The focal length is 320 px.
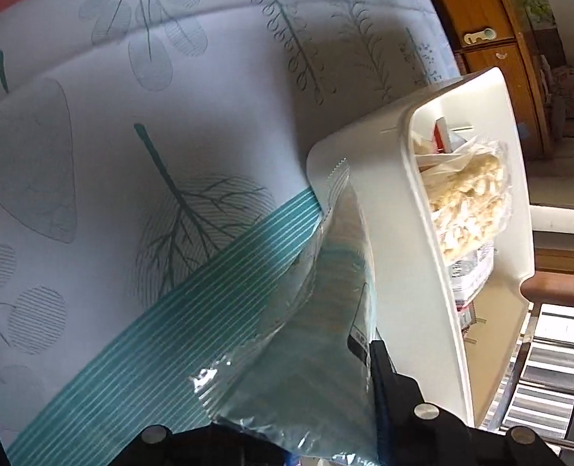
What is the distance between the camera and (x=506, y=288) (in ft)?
1.095

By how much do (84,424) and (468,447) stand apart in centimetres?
15.6

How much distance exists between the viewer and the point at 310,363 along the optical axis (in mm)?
83

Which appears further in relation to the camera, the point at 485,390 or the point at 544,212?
the point at 544,212

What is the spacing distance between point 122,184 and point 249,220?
70mm

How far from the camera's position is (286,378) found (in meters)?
0.080

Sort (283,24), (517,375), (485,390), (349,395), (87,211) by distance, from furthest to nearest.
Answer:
(517,375) → (485,390) → (283,24) → (87,211) → (349,395)

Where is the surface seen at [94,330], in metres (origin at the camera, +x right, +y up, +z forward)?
(-0.087, -0.039, 0.120)

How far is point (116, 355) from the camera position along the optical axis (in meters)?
0.125

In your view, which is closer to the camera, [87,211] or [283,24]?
[87,211]

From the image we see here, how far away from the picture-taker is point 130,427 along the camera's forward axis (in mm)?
124

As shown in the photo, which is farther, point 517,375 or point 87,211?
point 517,375

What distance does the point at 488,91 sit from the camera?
240 mm

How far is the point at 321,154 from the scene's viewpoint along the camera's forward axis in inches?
7.04

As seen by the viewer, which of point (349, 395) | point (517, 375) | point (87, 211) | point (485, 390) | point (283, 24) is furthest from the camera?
point (517, 375)

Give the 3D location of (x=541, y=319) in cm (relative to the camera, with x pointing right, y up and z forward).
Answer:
(57.7, -18.6, 54.2)

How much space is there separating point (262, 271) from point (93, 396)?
11.2 centimetres

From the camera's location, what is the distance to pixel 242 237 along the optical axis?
0.550 ft

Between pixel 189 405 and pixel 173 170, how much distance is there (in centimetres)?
11.8

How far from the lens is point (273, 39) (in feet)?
0.576

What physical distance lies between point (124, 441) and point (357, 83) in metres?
0.276

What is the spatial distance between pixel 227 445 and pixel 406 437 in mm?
44

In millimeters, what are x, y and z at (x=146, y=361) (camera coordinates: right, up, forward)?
(-69, -58, 133)
